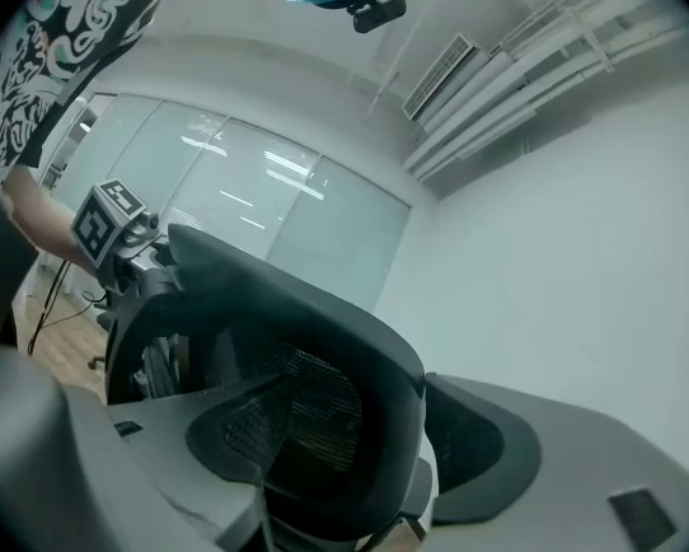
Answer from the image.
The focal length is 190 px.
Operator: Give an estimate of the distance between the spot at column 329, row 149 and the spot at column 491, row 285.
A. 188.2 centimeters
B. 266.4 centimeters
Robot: A
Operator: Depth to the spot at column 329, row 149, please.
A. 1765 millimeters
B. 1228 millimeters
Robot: A
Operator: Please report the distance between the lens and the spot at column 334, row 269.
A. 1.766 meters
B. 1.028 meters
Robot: A
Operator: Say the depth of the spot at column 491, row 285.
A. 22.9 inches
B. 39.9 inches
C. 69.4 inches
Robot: B
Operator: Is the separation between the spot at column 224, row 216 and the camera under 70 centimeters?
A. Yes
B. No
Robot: B
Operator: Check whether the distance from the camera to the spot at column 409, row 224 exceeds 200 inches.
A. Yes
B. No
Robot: B
